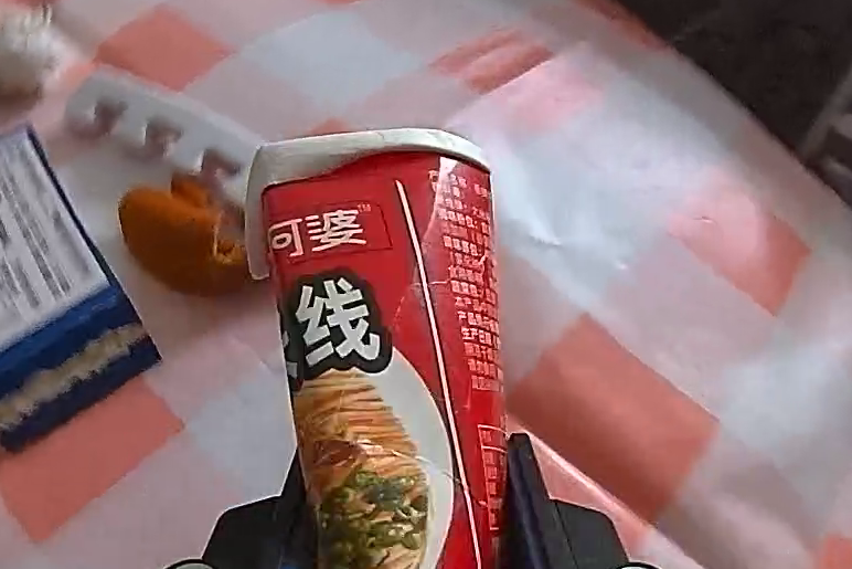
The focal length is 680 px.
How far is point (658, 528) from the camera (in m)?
0.180
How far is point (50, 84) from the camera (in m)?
0.255
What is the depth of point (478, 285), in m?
0.109
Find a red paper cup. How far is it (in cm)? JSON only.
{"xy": [373, 231], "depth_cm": 10.3}
